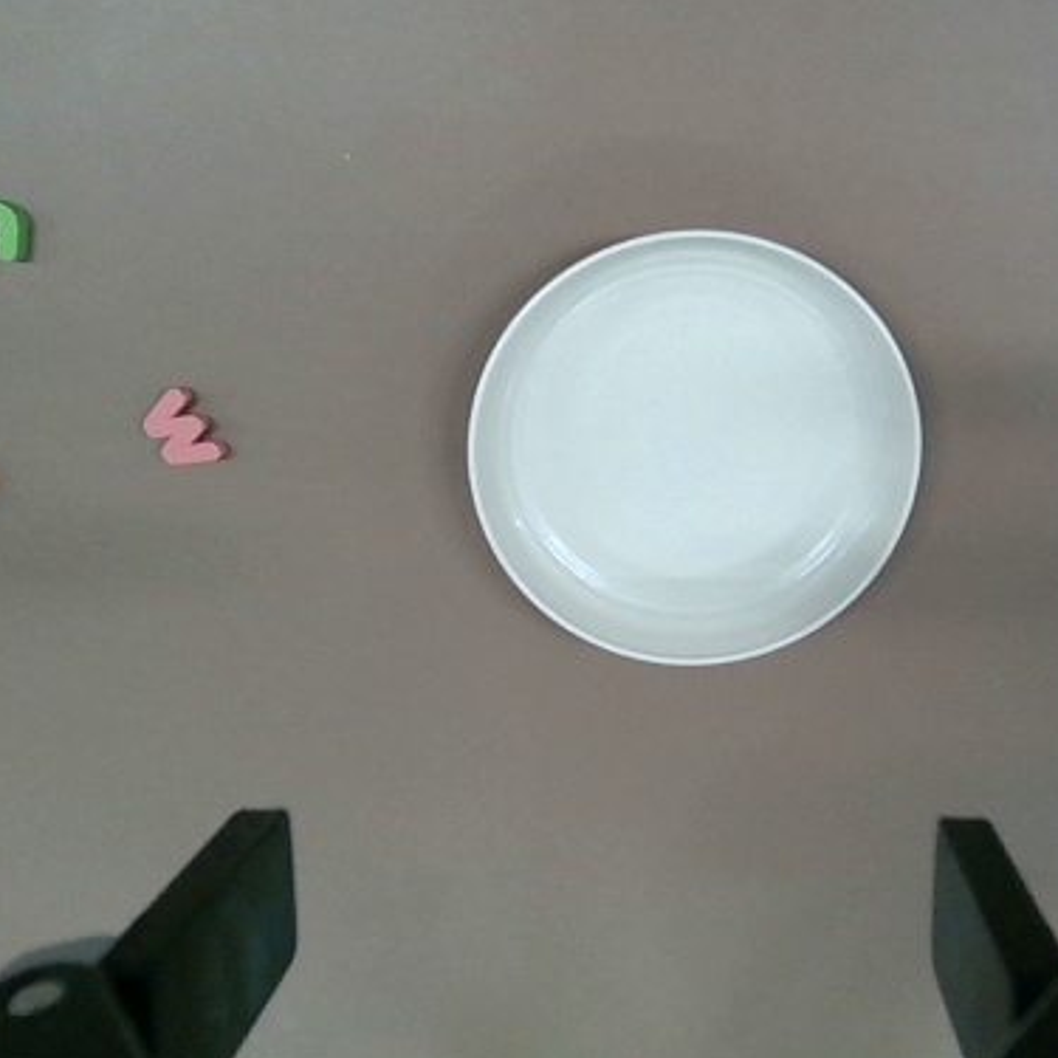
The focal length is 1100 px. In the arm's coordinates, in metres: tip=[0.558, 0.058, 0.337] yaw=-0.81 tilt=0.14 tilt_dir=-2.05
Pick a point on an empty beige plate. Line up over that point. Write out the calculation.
Empty beige plate: pixel (698, 447)
Where the gripper would land: (628, 393)
Error right in the image ≈ 0.032 m
Error up in the image ≈ -0.026 m
Image right, in the arm's axes = (cos(yaw), sin(yaw)) = (cos(-0.81), sin(-0.81)) = (0.689, -0.724)
Image up, in the arm's axes = (-sin(yaw), cos(yaw)) = (0.724, 0.689)
Move = error right × image right + error up × image up = 0.032 × (0.689, -0.724) + (-0.026) × (0.724, 0.689) = (0.003, -0.041) m
Target = tip + move = (0.558, 0.058) + (0.003, -0.041) = (0.561, 0.017) m
Distance to move = √(0.003² + (-0.041)²) = 0.041 m
Lined up already (within 0.02 m)? 0.041 ≥ 0.02, so no
